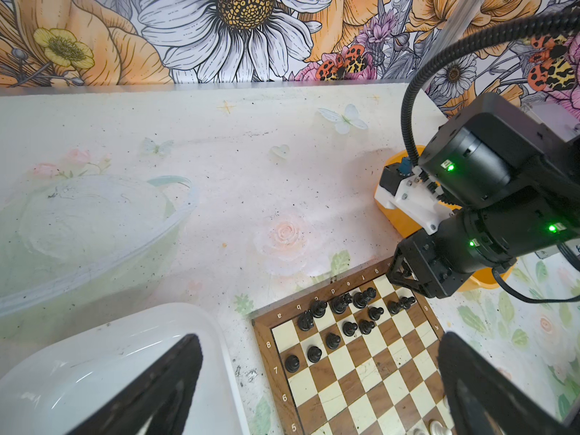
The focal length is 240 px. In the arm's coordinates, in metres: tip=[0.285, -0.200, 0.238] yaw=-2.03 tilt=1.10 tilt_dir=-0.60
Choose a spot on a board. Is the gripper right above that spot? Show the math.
Board: pixel (362, 372)
Spot straight below the gripper: (264, 379)
Offset right in the image ~ 0.112 m
Offset up in the image ~ 0.005 m
Image right, in the arm's axes = (cos(yaw), sin(yaw)) = (cos(-2.03), sin(-2.03)) = (-0.443, -0.896)
Image up, in the arm's axes = (-sin(yaw), cos(yaw)) = (0.896, -0.443)
Move = offset right * image right + offset up * image up = 0.112 * (-0.443, -0.896) + 0.005 * (0.896, -0.443) = (-0.045, -0.103) m
New position = tip + move = (0.285, -0.200) + (-0.045, -0.103) = (0.240, -0.303) m
Distance to move = sqrt((-0.045)**2 + (-0.103)**2) = 0.112 m
Lined up (within 0.02 m)? 0.112 >= 0.02, so no
